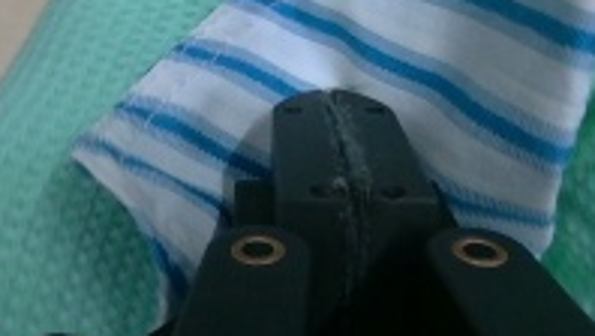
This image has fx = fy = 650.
Is the point at (112, 25) less than 40 millimetres from the camera? Answer: No.
Please give distance of the point at (112, 25) from the point at (58, 55). A rough figure will do. Don't use digits. Answer: Twenty-one millimetres.
From this vantage point, how far off is the point at (58, 49)? A rough figure will do. Don't use digits. Answer: One hundred sixteen millimetres.
